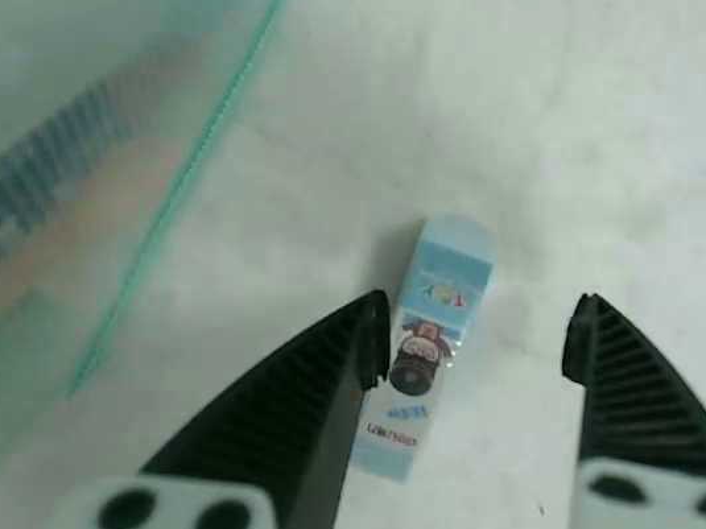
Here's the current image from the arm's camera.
(1) Hey, how wide's the small light-blue rectangular eraser at (440, 282)? Roughly is fine.
Solution: 15 mm
(2) What is the depth value of the white table at (651, 63)? Roughly is fine.
Solution: 135 mm
(3) Please report the distance between the lens and the printed wrapper at (426, 348). Roughly is fine.
Solution: 132 mm
